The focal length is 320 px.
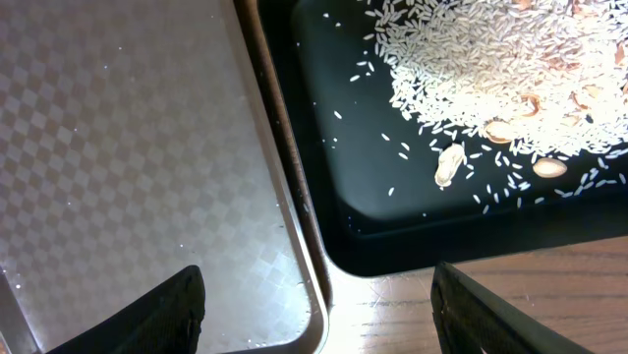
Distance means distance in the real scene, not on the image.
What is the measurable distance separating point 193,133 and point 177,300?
0.171 metres

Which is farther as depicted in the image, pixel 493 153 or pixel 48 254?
pixel 48 254

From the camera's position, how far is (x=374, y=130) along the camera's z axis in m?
0.210

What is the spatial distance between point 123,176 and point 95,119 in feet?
0.155

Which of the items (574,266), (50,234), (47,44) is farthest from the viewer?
(50,234)

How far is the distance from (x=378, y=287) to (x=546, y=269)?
0.369 feet

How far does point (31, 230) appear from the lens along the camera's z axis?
270 millimetres

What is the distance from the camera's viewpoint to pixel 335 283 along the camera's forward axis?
0.239 meters

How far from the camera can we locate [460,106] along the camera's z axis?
19.8 centimetres

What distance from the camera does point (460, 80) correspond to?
19.4 centimetres

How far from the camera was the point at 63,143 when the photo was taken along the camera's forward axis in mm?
247

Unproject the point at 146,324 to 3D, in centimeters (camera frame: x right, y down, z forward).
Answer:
(-3.5, 3.1, 6.6)

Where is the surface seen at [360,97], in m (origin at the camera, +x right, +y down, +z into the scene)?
(0.030, -0.051, 0.208)

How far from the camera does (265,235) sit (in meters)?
0.237

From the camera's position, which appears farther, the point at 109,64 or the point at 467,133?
the point at 109,64

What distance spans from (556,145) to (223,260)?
24.1 centimetres

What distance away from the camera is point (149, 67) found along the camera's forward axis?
22.4cm

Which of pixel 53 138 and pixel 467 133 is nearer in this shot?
pixel 467 133

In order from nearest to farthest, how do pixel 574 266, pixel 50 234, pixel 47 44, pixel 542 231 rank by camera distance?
pixel 542 231
pixel 574 266
pixel 47 44
pixel 50 234

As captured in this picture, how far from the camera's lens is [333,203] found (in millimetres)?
223

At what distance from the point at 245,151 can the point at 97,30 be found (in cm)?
13.7

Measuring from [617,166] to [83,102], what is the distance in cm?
36.6

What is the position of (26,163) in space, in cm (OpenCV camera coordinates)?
(-23.6, -1.1, 25.6)
